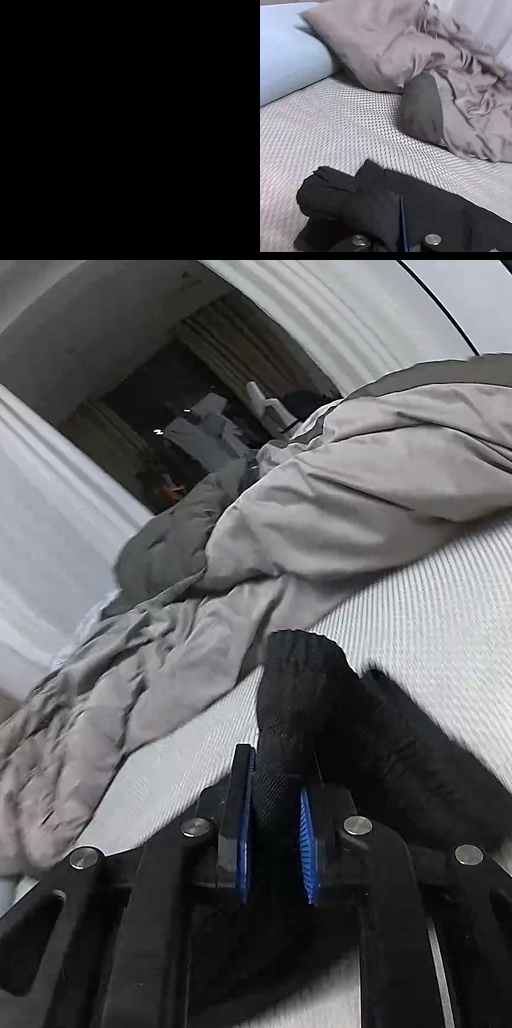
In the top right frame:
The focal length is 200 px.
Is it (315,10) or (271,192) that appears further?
(315,10)

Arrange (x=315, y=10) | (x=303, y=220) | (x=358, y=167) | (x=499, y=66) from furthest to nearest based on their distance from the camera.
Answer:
(x=499, y=66) → (x=315, y=10) → (x=358, y=167) → (x=303, y=220)

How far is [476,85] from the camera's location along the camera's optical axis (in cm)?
58.5

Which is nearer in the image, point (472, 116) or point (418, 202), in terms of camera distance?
point (418, 202)

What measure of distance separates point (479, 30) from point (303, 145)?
1.80 m

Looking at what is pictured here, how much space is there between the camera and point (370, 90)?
581 millimetres

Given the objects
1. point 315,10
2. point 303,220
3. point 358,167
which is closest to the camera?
point 303,220

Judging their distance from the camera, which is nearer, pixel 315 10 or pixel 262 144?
pixel 262 144

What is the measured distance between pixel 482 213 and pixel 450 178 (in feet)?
0.36

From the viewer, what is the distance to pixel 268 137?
324 millimetres

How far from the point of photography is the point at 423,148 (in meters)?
0.47

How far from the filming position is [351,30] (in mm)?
545

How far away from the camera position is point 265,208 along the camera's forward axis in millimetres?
219

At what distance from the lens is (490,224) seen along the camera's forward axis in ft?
1.01

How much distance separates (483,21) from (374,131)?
1.67 meters

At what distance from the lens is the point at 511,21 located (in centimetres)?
133.7

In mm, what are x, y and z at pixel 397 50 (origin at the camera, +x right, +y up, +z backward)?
(31, 223, -556)

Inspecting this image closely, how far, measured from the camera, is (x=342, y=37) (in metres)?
0.52

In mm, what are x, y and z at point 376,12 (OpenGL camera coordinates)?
(-35, 383, -596)

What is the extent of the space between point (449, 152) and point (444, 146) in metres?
0.02

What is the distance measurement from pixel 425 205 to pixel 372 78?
0.38 meters

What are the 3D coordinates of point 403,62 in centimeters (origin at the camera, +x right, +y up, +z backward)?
(4.8, 18.2, -55.2)

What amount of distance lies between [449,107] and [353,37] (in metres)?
0.33
